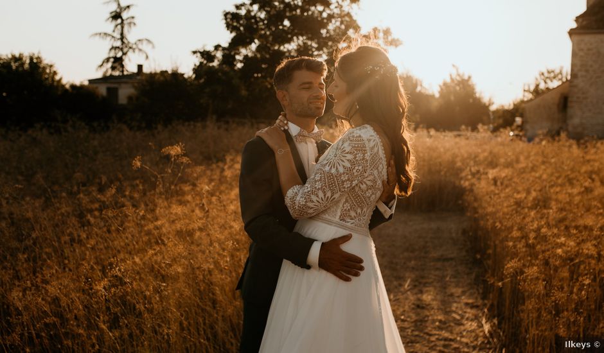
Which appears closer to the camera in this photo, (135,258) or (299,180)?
(299,180)

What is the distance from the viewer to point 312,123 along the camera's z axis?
2547mm

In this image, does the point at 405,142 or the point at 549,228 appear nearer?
the point at 405,142

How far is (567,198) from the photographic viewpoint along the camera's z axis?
4.99 metres

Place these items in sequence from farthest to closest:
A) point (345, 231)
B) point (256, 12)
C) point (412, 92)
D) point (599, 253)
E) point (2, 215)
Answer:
point (412, 92) → point (256, 12) → point (2, 215) → point (599, 253) → point (345, 231)

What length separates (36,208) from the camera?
4.93 metres

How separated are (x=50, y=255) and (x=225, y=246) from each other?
163 cm

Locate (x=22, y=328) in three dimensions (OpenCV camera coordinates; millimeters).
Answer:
(-1920, 1050, 3396)

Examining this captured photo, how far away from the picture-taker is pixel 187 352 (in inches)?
132

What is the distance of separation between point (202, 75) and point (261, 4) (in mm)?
4603

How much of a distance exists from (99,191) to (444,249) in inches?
195

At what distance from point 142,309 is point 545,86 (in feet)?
237

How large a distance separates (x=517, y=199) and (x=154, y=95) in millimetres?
16978

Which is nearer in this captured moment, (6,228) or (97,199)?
(6,228)

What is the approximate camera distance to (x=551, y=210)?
4.62 metres

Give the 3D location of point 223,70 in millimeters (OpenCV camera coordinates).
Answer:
(-3497, -4724, 21938)

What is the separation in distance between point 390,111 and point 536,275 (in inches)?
72.3

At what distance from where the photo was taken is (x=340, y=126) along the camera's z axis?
268 centimetres

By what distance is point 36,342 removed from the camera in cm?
328

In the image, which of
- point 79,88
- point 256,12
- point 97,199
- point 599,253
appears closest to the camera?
point 599,253

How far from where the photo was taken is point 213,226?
4141mm

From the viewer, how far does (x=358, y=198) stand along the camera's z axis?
2.18 metres

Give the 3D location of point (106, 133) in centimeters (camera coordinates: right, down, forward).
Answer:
(-485, -106, 1227)
